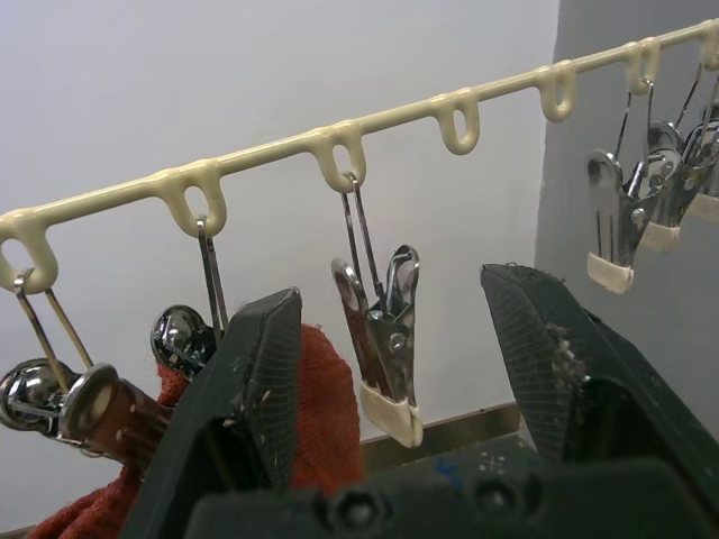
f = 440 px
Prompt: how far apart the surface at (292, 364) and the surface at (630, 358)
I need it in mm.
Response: 61

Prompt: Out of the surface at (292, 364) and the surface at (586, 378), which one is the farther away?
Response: surface at (292, 364)

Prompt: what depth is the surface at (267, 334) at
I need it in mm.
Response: 81

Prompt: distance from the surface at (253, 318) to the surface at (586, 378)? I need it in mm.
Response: 58

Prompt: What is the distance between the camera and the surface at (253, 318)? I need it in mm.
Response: 85

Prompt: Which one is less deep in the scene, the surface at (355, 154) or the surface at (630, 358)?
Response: surface at (630, 358)

